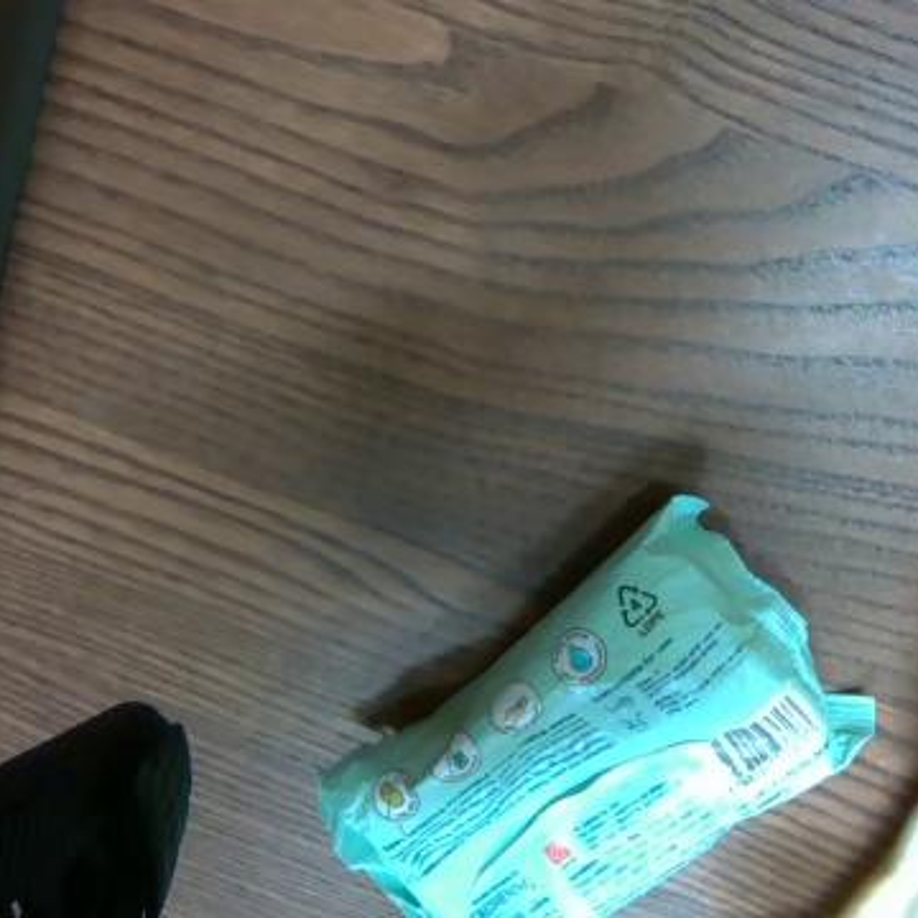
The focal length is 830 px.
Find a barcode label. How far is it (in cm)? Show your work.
Location: (773, 743)
Edges: (729, 769), (812, 714)
Size in pixels = sqrt((812 - 729)^2 + (769 - 714)^2) = 100 px
Physical size: about 2.4 cm
Depth = focal length * physical size / size in pixels = 830 * 2.4 / 100 = 19.9 cm
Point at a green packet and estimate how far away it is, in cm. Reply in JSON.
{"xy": [648, 722], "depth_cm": 19.3}
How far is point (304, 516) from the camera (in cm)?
21.9
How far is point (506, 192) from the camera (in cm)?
19.7
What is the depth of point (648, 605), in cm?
18.7
